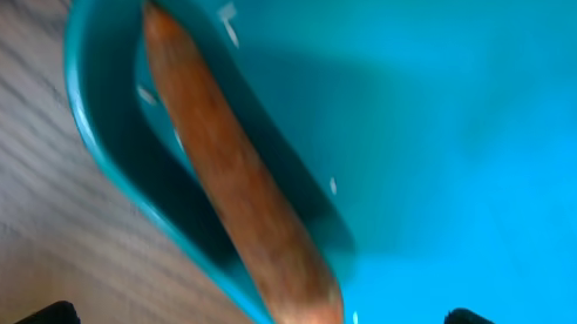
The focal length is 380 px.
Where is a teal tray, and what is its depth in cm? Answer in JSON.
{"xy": [432, 93], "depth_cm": 11.9}
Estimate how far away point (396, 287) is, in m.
0.161
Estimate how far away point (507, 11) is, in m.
0.107
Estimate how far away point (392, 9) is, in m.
0.107
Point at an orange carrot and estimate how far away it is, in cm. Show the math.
Position in the image: (286, 265)
Edge pixels: (207, 194), (261, 162)
Apparent span = √((261 − 207)² + (194 − 162)²) = 63 px
Real span ≈ 2.0 cm
Distance = focal length × real span ÷ apparent span = 380 × 2.0 ÷ 63 = 12.1 cm
